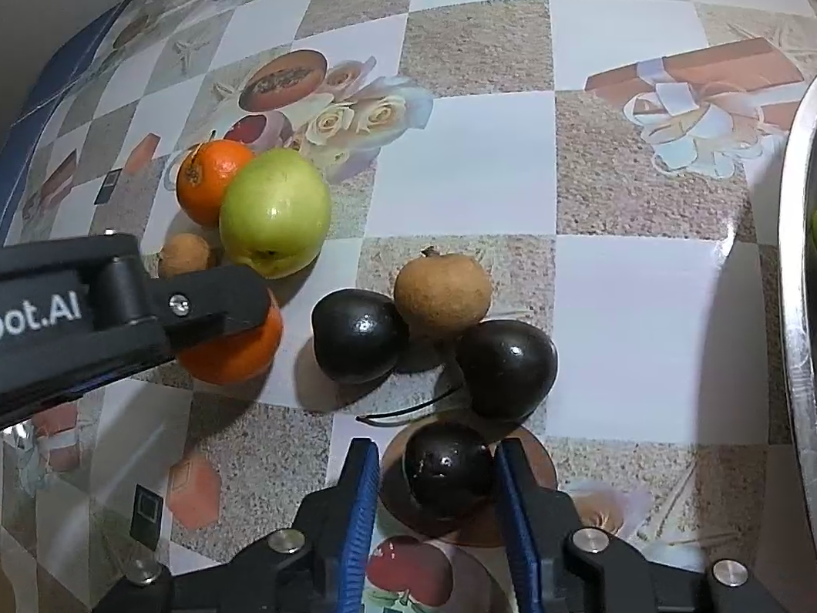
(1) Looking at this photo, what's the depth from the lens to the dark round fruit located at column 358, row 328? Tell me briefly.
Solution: Maybe 13.4 cm.
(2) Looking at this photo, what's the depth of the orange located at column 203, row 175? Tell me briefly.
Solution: Maybe 16.2 cm.
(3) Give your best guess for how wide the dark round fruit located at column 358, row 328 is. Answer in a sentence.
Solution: I'd say 2.8 cm.
